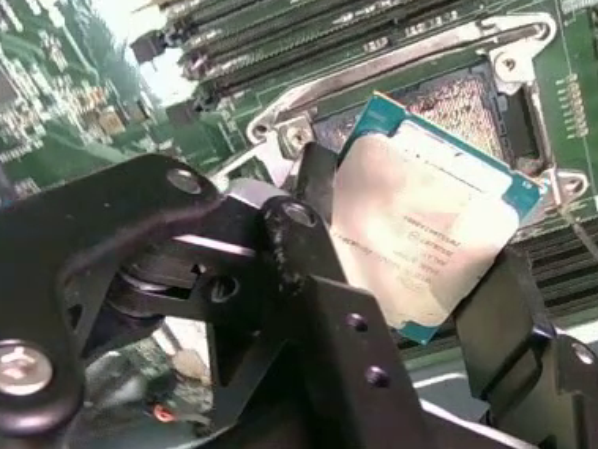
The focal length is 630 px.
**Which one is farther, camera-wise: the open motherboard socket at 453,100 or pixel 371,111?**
The open motherboard socket at 453,100 is farther.

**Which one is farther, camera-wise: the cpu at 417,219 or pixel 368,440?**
The cpu at 417,219 is farther.

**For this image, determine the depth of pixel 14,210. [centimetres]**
It's 8.7 cm away.

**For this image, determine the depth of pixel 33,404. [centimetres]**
Around 6.2 cm.

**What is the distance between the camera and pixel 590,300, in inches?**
Depth: 9.2 in.

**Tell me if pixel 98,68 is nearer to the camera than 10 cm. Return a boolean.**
False

